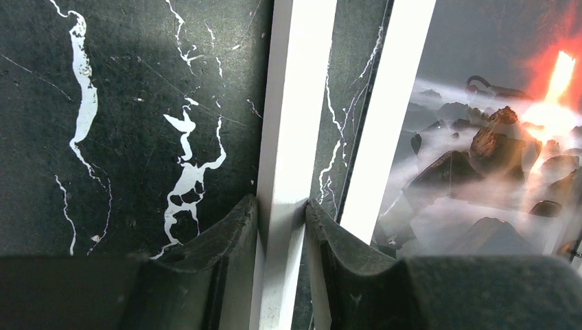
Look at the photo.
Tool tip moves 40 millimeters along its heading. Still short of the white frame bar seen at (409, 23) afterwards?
yes

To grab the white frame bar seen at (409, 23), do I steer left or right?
right

